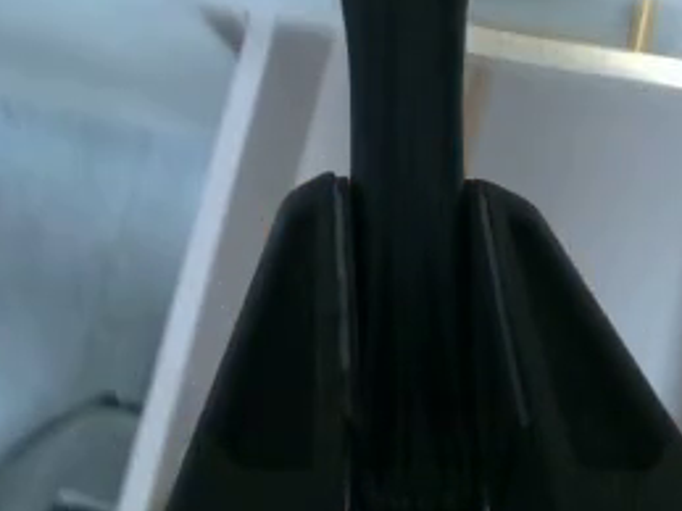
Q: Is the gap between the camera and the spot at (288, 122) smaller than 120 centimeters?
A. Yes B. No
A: A. Yes
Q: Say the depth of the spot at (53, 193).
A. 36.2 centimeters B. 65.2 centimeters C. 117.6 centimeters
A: C. 117.6 centimeters
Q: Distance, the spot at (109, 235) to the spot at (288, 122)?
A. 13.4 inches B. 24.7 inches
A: B. 24.7 inches
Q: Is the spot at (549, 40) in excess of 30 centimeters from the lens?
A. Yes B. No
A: A. Yes
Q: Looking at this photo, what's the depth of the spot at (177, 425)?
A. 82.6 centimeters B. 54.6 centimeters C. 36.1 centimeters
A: B. 54.6 centimeters
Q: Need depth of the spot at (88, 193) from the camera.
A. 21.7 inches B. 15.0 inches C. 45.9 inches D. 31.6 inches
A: C. 45.9 inches
